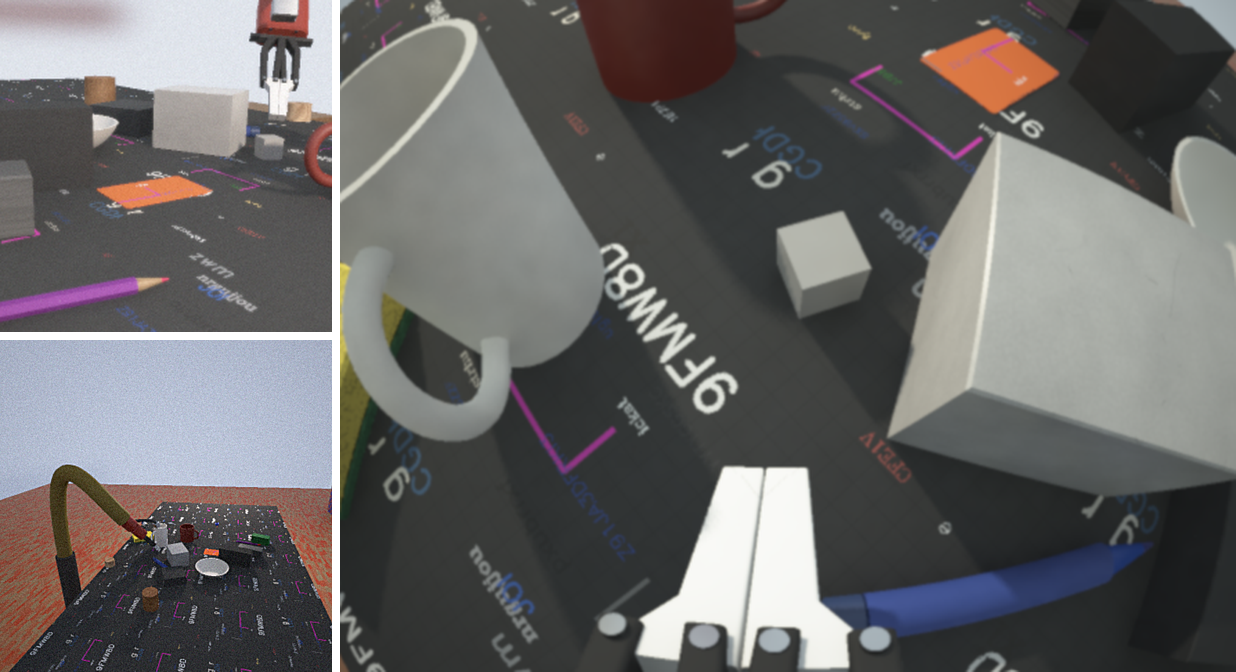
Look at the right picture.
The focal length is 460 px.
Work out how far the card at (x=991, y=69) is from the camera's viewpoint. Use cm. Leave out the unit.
22.1
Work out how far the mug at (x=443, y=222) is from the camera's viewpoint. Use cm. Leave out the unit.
8.2
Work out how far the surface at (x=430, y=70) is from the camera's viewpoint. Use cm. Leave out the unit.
9.2
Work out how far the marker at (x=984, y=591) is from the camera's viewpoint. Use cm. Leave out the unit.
11.9
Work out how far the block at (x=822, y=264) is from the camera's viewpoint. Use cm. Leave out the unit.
14.6
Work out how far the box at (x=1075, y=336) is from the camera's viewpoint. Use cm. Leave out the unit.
8.9
